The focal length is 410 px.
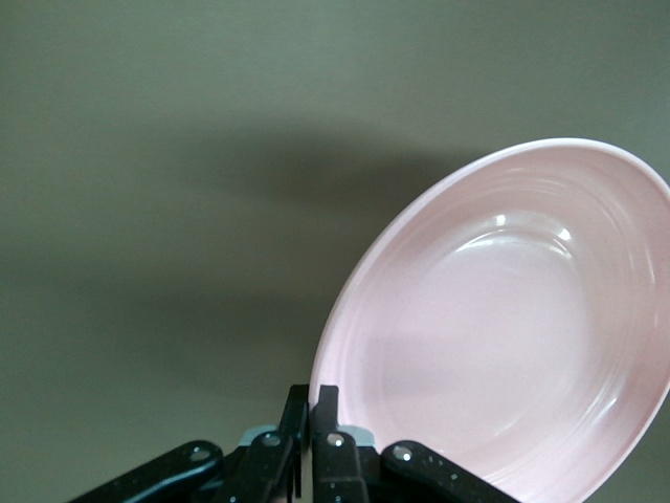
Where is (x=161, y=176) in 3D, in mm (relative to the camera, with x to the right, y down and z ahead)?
(-102, -46, 233)

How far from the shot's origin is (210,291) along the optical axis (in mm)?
262

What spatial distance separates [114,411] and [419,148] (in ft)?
0.909

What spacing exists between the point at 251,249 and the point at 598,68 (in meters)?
0.230

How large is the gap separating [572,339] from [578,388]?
2.9cm

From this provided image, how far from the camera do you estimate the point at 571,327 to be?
188 millimetres

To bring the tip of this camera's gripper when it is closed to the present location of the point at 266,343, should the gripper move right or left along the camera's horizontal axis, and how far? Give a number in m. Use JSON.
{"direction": "left", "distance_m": 0.039}

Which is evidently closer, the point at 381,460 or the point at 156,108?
the point at 381,460

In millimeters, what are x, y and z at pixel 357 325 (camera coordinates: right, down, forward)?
(7, 27, 158)

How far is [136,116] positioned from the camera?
220 mm

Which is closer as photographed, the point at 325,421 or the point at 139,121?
the point at 325,421

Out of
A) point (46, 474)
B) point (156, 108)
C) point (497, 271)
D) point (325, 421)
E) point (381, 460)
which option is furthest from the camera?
point (46, 474)

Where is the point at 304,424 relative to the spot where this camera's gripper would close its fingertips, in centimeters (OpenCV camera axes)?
(-0.1, -0.5, -2.8)

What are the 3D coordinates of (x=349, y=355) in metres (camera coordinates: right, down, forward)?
(0.004, 0.039, 0.160)

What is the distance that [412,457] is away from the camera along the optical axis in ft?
0.350

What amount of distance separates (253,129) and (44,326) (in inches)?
7.39

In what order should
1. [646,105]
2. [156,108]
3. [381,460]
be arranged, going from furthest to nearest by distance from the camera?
[646,105] > [156,108] > [381,460]

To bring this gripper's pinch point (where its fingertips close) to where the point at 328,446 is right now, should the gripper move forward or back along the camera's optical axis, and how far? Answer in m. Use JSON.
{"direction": "back", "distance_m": 0.050}

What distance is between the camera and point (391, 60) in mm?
221

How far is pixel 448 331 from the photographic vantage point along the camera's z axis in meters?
0.174

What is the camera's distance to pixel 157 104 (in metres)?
0.219

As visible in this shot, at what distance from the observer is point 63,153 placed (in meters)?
0.224

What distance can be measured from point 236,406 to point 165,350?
0.066 meters

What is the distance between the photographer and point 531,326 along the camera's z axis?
183mm

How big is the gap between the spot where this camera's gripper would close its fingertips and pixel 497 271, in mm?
95

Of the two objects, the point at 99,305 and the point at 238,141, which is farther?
the point at 99,305

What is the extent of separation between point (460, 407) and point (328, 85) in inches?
7.04
